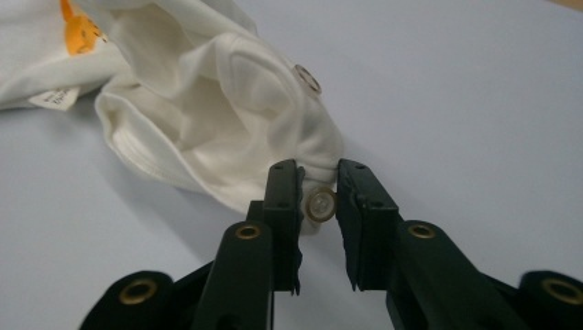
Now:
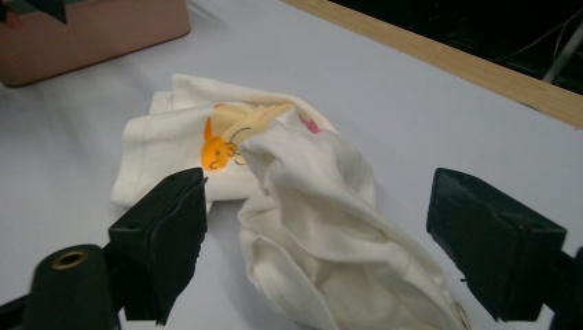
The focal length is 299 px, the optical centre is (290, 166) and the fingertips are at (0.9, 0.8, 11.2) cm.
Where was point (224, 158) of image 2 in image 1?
[92, 39]
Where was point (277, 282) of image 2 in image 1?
[136, 145]
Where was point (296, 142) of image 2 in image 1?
out of view
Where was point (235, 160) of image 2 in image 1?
[103, 38]
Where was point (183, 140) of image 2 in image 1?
[35, 22]
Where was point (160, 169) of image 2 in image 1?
[13, 59]
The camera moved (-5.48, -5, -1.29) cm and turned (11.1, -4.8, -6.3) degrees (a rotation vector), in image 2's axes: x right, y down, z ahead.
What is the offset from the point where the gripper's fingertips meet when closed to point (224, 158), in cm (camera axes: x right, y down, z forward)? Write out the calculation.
Same point in image 1: (92, 39)
Lens distortion: small
Without the rotation = (92, 39) rotated by (-11.1, 4.8, 6.3) degrees = (147, 90)
Parallax in x = 147 − 224 = -77 px
Pixels from centre = 147 − 290 = -143 px
Depth = (focal length × move right − pixels from centre × move ahead) / parallax = (299 × (-5.48) − (-143) × (-1.29)) / (-77) = (-1638.52 − 184.47) / (-77) = -1822.99 / (-77) = 23.7 cm
Right of the camera = (x − centre x) × depth / focal length = (224 − 290) × 23.7 / 299 = -5.2 cm
Down from the camera = (y − centre y) × depth / focal length = (158 − 166) × 23.7 / 299 = -0.6 cm
Offset = (right, down, depth) − fingertips = (-5.2, -0.6, 23.7) − (0.9, 0.8, 11.2) = (-6.1, -1.4, 12.5) cm
Between the fingers? no
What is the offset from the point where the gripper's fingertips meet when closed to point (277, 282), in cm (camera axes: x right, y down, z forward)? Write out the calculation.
Same point in image 1: (136, 145)
Lens distortion: small
Without the rotation = (136, 145) rotated by (-11.1, 4.8, 6.3) degrees = (166, 188)
Parallax in x = 166 − 277 = -111 px
Pixels from centre = 166 − 290 = -124 px
Depth = (focal length × move right − pixels from centre × move ahead) / parallax = (299 × (-5.48) − (-124) × (-1.29)) / (-111) = (-1638.52 − 159.96) / (-111) = -1798.48 / (-111) = 16.2 cm
Right of the camera = (x − centre x) × depth / focal length = (277 − 290) × 16.2 / 299 = -0.7 cm
Down from the camera = (y − centre y) × depth / focal length = (282 − 166) × 16.2 / 299 = 6.3 cm
Offset = (right, down, depth) − fingertips = (-0.7, 6.3, 16.2) − (0.9, 0.8, 11.2) = (-1.6, 5.5, 5.0) cm
Between the fingers? no
